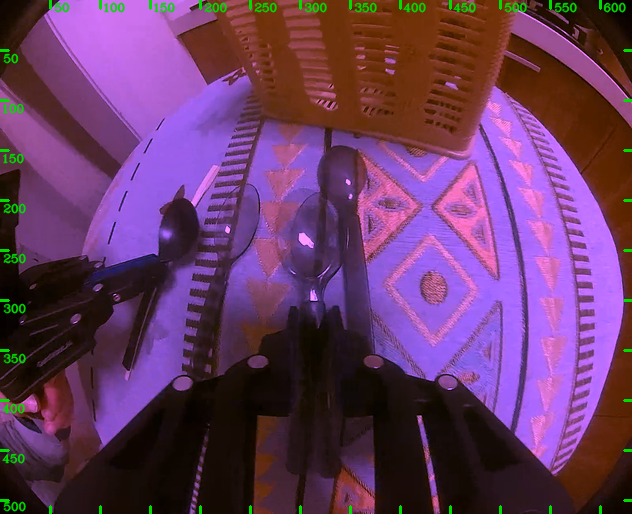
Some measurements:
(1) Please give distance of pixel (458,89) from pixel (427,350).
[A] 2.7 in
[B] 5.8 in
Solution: B
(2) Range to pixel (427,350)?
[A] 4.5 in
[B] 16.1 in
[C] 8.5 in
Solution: A
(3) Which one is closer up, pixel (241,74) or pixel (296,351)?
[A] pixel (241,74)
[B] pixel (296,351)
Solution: B
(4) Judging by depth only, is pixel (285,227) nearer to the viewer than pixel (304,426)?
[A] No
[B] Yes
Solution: A
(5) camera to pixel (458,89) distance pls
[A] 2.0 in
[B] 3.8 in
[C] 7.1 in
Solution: B
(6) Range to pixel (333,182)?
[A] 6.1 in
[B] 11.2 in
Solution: A
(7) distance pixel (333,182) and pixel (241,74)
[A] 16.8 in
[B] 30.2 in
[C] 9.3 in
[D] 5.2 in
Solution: C
